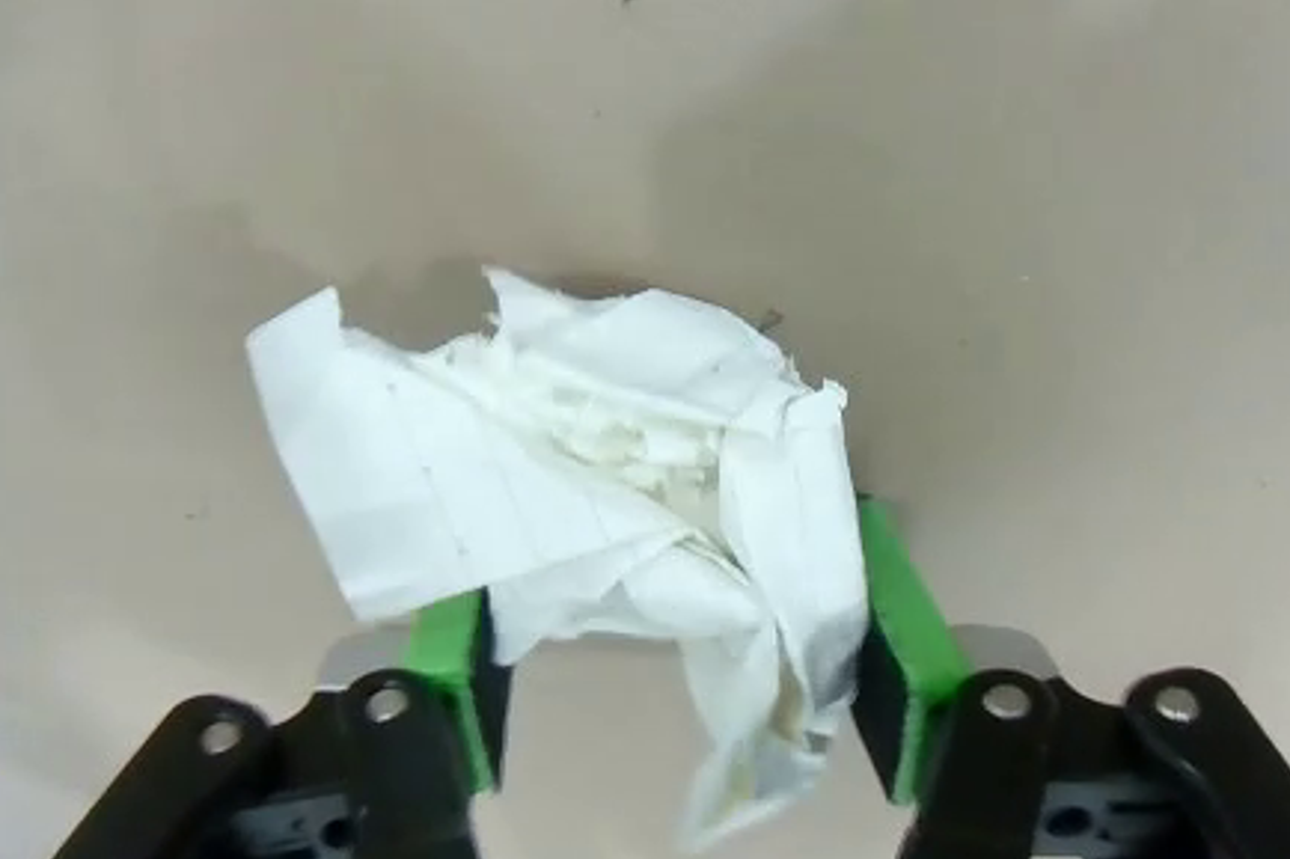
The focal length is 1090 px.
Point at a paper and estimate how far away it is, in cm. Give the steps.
Position in the image: (625, 468)
Edges: (309, 299), (851, 677)
Apparent span = √((851 - 309)² + (677 - 299)²) = 661 px
Actual span ≈ 8.1 cm
Distance = focal length × actual span / apparent span = 1090 × 8.1 / 661 = 13.4 cm
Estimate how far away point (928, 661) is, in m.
0.11
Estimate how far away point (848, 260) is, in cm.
12.8
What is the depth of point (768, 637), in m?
0.12
